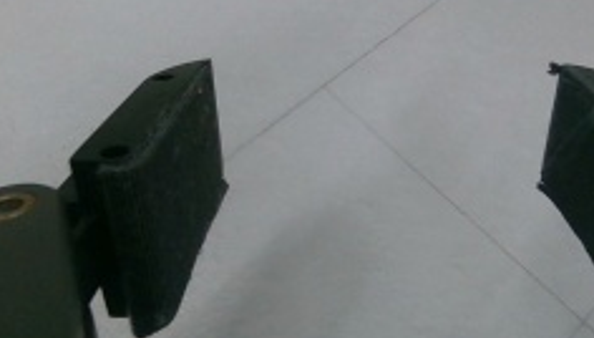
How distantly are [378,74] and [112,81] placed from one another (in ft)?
0.256

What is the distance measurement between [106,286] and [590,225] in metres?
0.081

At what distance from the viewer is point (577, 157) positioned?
0.313ft

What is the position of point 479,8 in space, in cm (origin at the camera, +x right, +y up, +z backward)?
(5.9, 5.2, -17.0)

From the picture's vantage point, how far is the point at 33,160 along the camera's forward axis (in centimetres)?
15.3

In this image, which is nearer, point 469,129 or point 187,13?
point 469,129

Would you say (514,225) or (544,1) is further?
(544,1)

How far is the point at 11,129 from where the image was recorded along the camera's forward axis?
0.518 ft

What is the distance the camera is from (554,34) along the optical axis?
0.539 feet

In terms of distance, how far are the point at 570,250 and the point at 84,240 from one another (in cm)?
11.4

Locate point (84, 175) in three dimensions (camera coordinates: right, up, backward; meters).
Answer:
(-0.029, -0.001, -0.079)

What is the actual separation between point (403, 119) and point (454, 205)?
29 millimetres

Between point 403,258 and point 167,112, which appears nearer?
point 167,112

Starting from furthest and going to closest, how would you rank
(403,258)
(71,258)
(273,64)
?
(273,64) > (403,258) > (71,258)

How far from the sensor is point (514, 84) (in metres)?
0.157

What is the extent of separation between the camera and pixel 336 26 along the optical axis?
170mm

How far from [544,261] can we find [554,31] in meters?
0.076

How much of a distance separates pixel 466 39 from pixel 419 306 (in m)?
0.084

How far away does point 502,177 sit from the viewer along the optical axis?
144 mm

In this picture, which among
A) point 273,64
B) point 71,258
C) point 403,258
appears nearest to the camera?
point 71,258

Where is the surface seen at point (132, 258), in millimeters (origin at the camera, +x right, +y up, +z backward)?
(-24, -13, -82)

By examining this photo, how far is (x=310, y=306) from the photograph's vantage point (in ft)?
0.433

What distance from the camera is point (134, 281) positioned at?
0.084 metres
